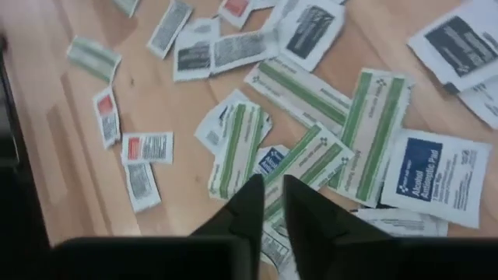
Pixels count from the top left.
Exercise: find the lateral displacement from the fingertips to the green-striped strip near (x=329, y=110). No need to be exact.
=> About 2 inches right, I think.
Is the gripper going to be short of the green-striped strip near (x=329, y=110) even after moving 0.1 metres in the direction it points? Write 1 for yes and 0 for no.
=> 0
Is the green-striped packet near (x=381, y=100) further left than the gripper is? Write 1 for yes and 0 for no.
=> 0
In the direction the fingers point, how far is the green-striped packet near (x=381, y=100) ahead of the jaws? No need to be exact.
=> 3 inches.
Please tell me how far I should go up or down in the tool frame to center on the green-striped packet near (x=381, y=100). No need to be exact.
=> The gripper should go 1 inch up.
